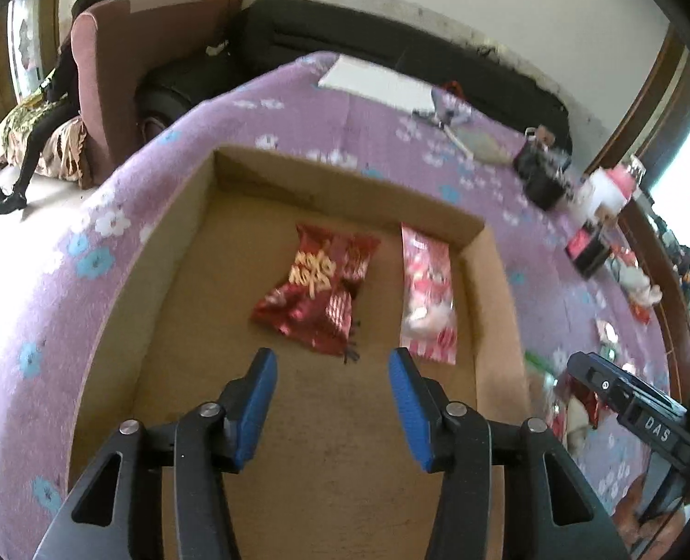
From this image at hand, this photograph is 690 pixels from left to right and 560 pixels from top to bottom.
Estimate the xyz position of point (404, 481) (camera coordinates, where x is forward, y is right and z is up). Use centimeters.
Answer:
(11.6, 3.1, -10.2)

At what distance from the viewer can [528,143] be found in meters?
0.34

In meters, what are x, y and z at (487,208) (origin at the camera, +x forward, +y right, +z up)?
(0.272, 0.154, 0.077)

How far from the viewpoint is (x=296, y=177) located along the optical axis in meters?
0.17

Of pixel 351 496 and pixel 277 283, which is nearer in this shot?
pixel 351 496

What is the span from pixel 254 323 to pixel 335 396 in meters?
0.06

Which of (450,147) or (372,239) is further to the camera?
(450,147)

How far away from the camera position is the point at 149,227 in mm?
146

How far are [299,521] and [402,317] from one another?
0.12 m

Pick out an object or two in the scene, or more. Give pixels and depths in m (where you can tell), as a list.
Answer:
- dark red snack packet (317,288): 0.140 m
- shallow cardboard box (199,255): 0.148 m
- purple flowered cloth (60,274)

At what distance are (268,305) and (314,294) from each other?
0.078 feet

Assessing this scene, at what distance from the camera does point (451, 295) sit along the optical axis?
0.17 m

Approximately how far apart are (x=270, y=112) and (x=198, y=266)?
195 millimetres

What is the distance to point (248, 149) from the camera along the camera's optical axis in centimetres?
15.8

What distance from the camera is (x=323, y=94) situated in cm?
31.3

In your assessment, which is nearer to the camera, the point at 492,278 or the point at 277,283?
the point at 277,283

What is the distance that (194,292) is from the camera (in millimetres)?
137

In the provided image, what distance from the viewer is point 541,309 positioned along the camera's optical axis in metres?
0.22
